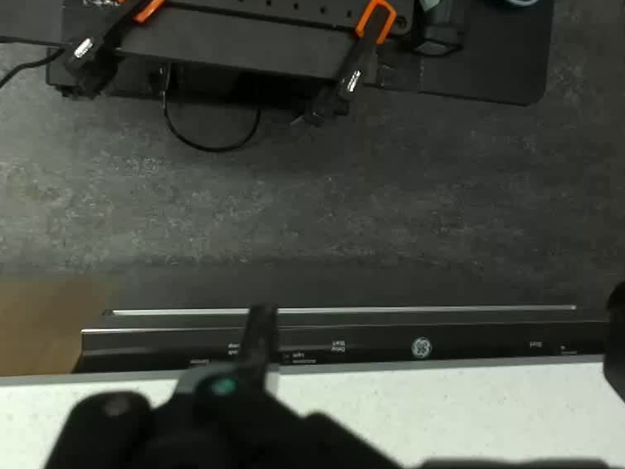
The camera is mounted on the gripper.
What distance separates the surface at column 233, row 461 from the surface at column 520, row 272? 1.57 m
which is nearer, the surface at column 319, row 388 or the surface at column 612, row 56 The surface at column 319, row 388
Range to the surface at column 181, row 250? 1.42 m
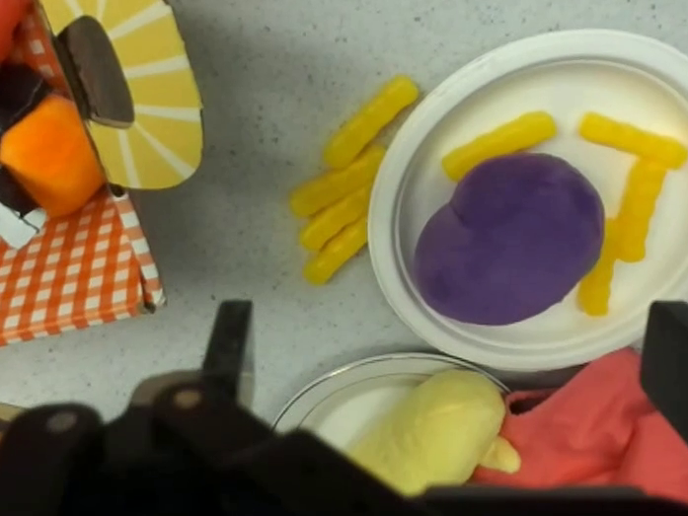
What distance separates the surface at column 2, row 497 from the surface at column 425, row 430? 0.31 m
which is nearer, the surface at column 659, row 176 or the surface at column 2, row 497 The surface at column 2, row 497
Range to the surface at column 477, row 302? 0.31 m
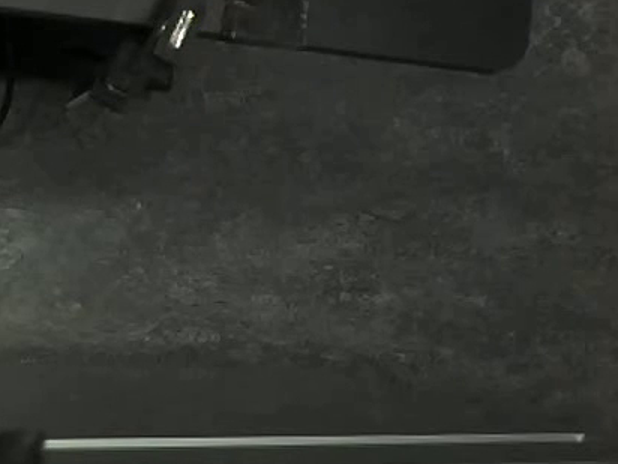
What distance separates the surface at column 407, row 135 from the surface at column 237, row 293? 0.33 m
which is nearer, the surface at column 522, row 218 or the surface at column 42, row 119 The surface at column 42, row 119
Range to the surface at column 237, row 293? 1.50 m
